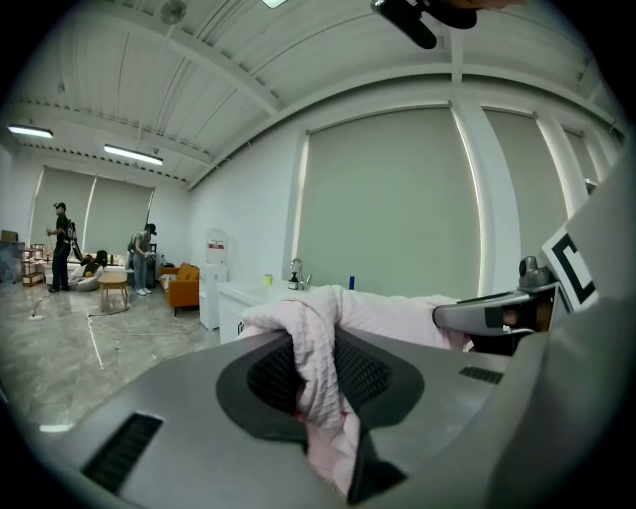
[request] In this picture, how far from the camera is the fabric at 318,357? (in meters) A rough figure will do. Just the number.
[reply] 0.08
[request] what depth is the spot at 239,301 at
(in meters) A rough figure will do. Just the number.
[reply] 0.89
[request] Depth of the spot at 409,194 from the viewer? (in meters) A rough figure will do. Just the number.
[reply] 1.01
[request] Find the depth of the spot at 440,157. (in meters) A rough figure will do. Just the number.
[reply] 0.88
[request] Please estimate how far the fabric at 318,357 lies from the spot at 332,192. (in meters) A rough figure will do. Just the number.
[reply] 1.42
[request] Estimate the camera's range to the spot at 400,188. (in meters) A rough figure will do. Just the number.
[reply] 1.04
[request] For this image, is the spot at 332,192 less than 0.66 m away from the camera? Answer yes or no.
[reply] no
